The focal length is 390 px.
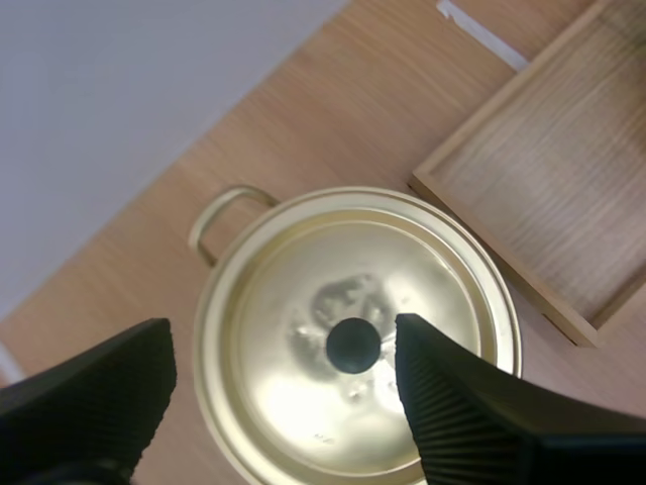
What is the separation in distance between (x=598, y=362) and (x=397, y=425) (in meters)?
0.158

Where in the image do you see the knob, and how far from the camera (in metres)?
(353, 345), 0.182 metres

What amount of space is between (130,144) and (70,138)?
0.058 meters

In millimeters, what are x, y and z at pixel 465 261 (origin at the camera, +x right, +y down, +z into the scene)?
(73, 11, 212)

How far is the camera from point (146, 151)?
328 mm

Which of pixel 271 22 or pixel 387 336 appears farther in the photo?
pixel 271 22

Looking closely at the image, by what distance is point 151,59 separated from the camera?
1.130 feet

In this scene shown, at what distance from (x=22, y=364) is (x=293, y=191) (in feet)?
0.822

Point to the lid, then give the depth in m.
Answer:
[304,274], 0.224 m

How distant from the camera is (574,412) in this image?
0.060m

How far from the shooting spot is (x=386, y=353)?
20.2 cm

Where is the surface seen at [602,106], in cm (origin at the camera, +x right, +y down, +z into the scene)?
(19.8, -9.8, 28.3)

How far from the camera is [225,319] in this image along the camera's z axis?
22.1 centimetres

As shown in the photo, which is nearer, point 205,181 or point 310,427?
point 310,427

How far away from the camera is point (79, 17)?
0.362m

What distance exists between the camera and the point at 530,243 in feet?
0.890

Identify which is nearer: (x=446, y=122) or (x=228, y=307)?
(x=228, y=307)

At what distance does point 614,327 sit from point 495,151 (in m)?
0.140

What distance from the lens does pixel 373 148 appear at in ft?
1.005
